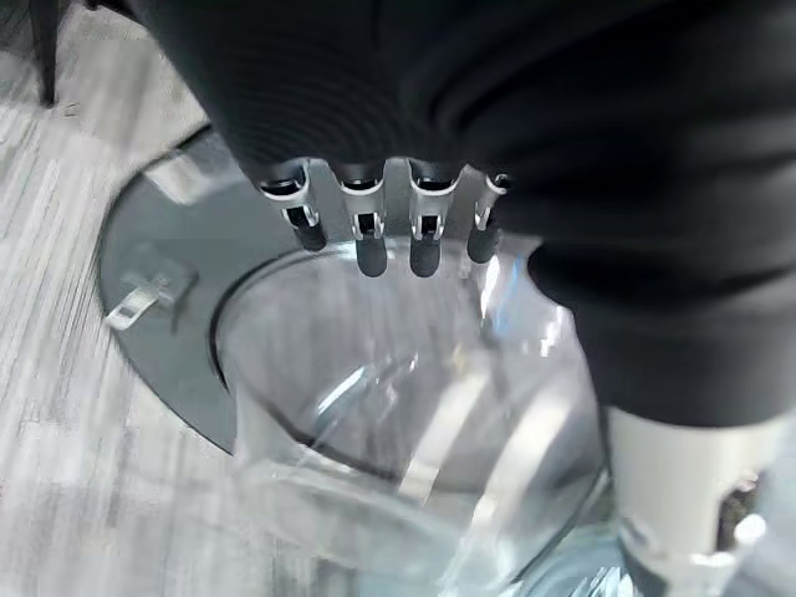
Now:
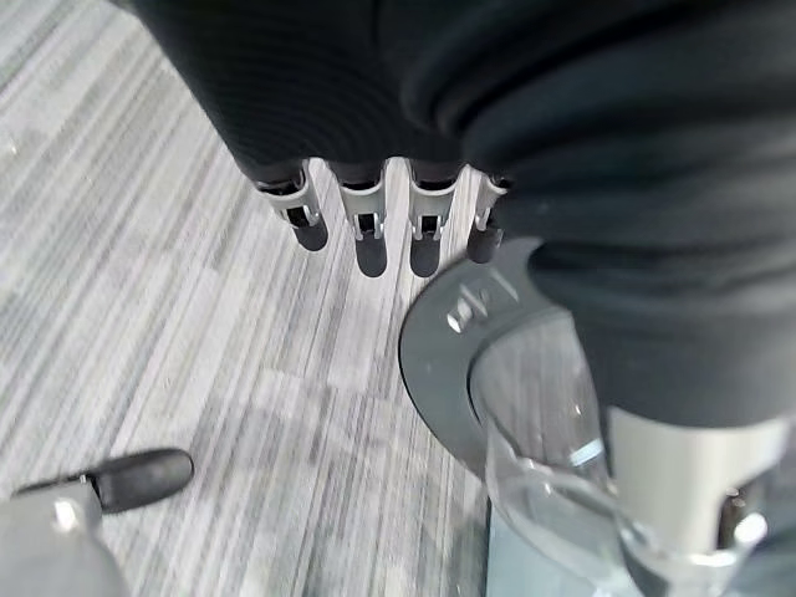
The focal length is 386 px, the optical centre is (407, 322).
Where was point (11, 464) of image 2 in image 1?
out of view
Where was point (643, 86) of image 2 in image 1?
on the gripper
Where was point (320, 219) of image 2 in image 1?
on the gripper
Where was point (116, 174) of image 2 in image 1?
out of view
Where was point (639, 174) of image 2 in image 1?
on the gripper
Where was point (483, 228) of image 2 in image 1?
on the gripper
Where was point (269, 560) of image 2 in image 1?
out of view
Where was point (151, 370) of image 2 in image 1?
out of view
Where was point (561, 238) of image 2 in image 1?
on the gripper
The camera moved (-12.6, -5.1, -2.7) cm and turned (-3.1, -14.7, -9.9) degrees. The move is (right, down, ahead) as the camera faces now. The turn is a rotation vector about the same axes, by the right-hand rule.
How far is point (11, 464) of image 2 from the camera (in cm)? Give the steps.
In image 1: out of view, so can't triangulate
Depth ≈ 45.4 cm
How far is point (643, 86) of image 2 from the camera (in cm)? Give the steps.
In image 1: it moves with the camera, so can't triangulate
Depth ≈ 4.4 cm
